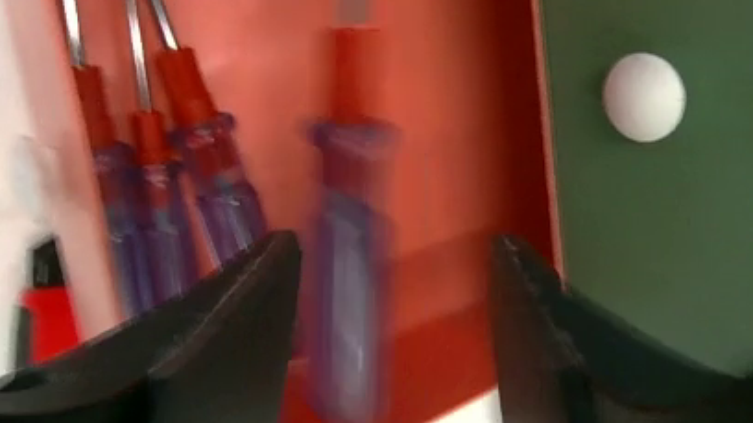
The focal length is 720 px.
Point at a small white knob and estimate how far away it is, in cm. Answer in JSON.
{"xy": [643, 87], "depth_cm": 17.1}
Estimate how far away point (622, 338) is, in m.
0.089
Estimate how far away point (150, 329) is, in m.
0.092
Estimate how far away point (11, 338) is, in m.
0.256
